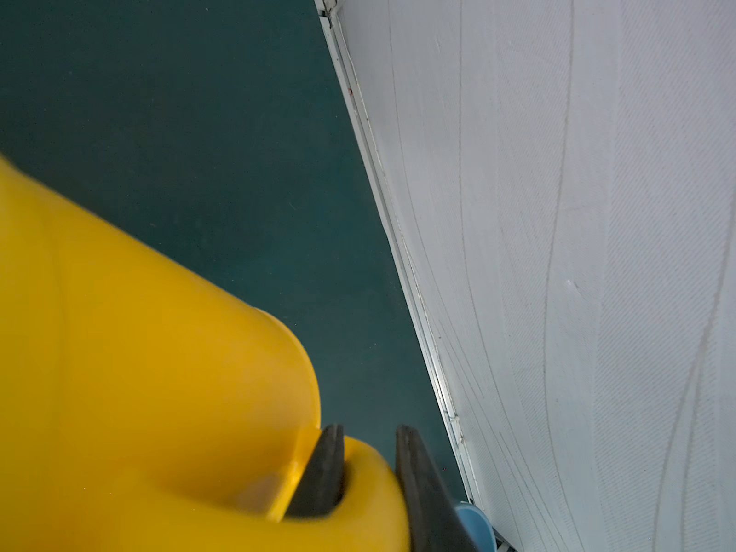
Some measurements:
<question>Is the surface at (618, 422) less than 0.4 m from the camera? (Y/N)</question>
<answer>Y</answer>
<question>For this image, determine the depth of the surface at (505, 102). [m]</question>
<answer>0.267</answer>
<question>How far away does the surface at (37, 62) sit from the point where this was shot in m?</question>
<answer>0.212</answer>
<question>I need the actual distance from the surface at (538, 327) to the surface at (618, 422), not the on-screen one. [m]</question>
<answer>0.092</answer>
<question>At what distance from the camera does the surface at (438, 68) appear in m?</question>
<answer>0.309</answer>
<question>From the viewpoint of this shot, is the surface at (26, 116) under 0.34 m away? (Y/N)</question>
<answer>Y</answer>
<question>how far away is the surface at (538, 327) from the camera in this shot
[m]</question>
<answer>0.304</answer>
